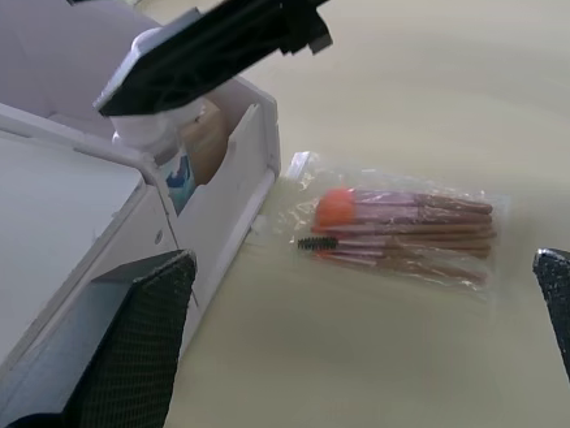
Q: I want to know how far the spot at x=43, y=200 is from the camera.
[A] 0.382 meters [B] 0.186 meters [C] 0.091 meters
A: B
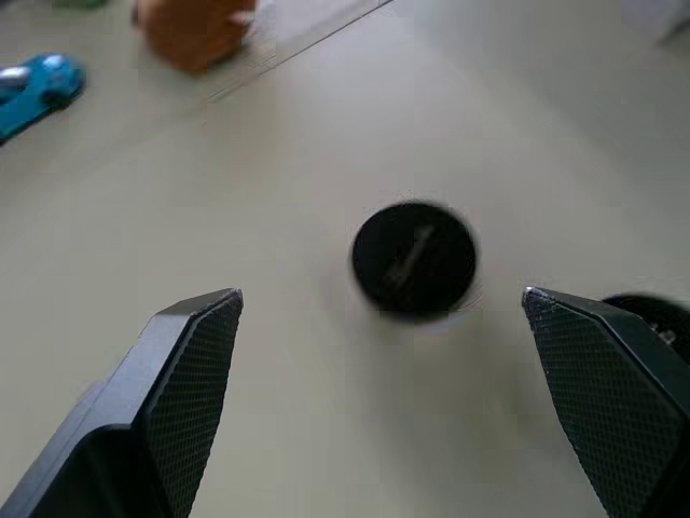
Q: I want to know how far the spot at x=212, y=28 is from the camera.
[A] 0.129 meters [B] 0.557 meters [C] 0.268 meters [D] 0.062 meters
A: C
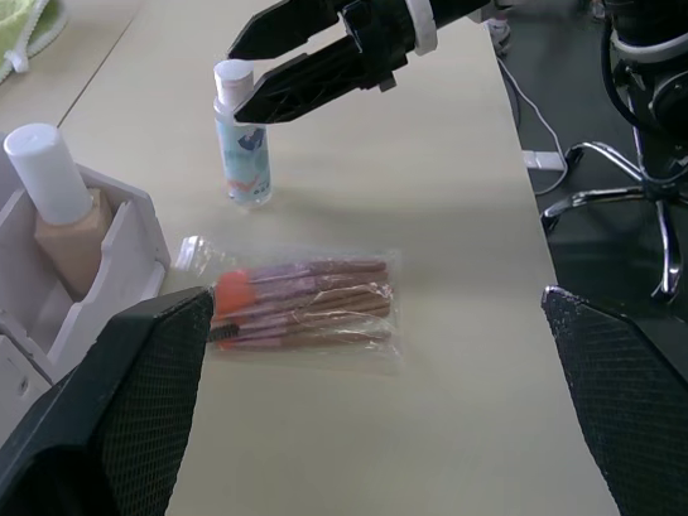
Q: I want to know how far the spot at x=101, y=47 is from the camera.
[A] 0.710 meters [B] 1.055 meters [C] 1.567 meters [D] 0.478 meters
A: D
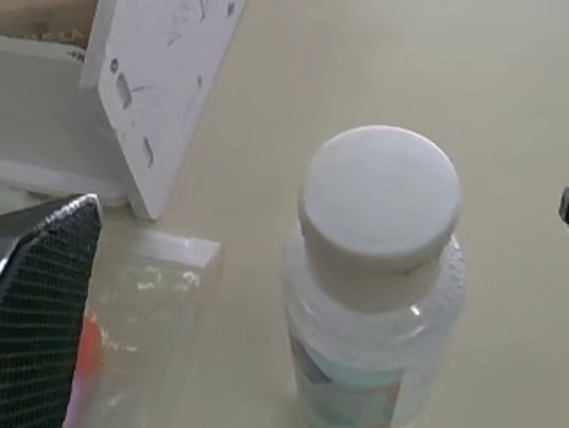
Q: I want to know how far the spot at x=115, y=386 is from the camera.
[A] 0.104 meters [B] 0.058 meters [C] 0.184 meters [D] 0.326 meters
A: C
